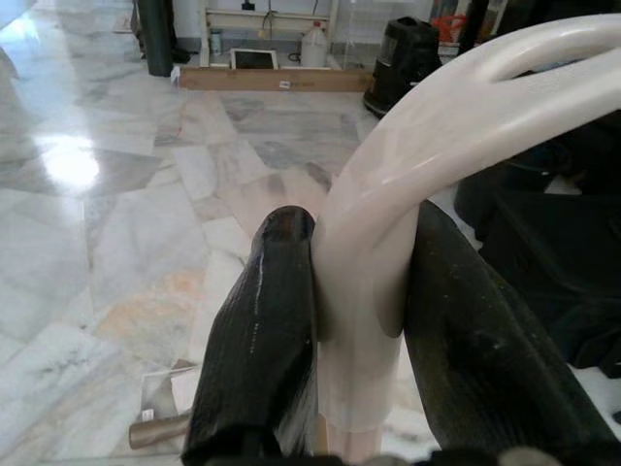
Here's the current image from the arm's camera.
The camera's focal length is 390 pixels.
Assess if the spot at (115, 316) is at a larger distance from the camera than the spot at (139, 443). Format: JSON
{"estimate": true}
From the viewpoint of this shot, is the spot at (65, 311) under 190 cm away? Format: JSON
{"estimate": true}
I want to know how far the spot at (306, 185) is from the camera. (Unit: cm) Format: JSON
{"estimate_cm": 131.6}
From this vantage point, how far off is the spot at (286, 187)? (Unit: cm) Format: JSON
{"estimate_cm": 129.4}
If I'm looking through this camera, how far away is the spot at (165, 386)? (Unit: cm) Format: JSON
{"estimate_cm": 75.2}
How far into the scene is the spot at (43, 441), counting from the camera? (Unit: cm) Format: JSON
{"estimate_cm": 66.4}
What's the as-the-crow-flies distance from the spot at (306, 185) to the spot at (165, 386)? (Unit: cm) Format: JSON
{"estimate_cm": 76.6}
